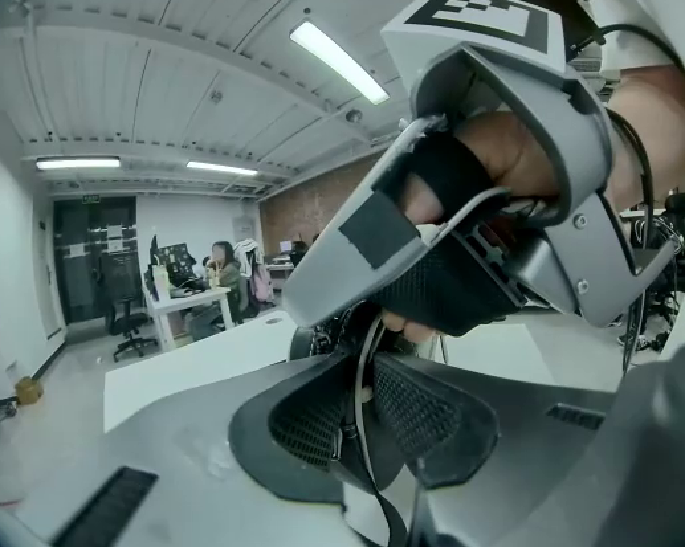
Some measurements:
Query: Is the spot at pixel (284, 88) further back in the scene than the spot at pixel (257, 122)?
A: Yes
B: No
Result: B: No
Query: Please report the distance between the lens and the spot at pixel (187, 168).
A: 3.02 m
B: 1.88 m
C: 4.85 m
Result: A: 3.02 m
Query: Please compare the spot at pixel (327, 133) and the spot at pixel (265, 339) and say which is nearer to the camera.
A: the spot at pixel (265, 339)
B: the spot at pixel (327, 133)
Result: A: the spot at pixel (265, 339)
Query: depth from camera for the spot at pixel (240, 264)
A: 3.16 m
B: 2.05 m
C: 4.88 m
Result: B: 2.05 m
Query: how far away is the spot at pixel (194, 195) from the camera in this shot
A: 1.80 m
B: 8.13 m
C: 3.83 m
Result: C: 3.83 m
